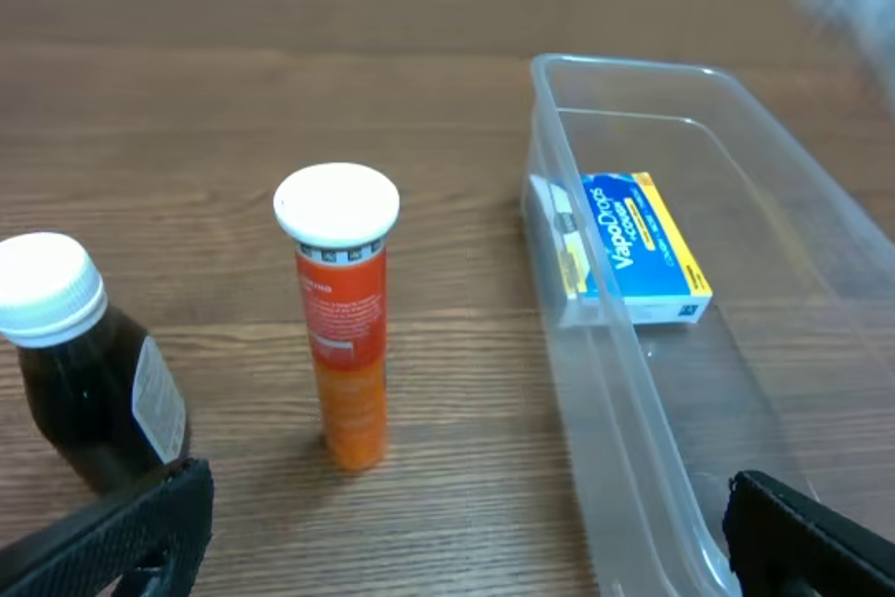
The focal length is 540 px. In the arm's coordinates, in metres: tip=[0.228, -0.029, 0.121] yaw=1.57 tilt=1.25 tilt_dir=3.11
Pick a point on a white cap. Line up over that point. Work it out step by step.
White cap: at (32, 279)
Spot straight below the gripper: below the picture
Error right in the picture ≈ -0.120 m
Error up in the picture ≈ 0.065 m
Picture right, in the arm's axes = (cos(yaw), sin(yaw)) = (cos(1.57), sin(1.57)) = (0.001, 1.000)
Picture up, in the arm's axes = (-sin(yaw), cos(yaw)) = (-1.000, 0.001)
Move = error right × picture right + error up × picture up = -0.120 × (0.001, 1.000) + 0.065 × (-1.000, 0.001) = (-0.065, -0.120) m
Target = tip + move = (0.228, -0.029) + (-0.065, -0.120) = (0.163, -0.149) m
Distance to move = √((-0.065)² + (-0.120)²) = 0.136 m
Lined up to begin with (within 0.02 m)? 0.136 ≥ 0.02, so no
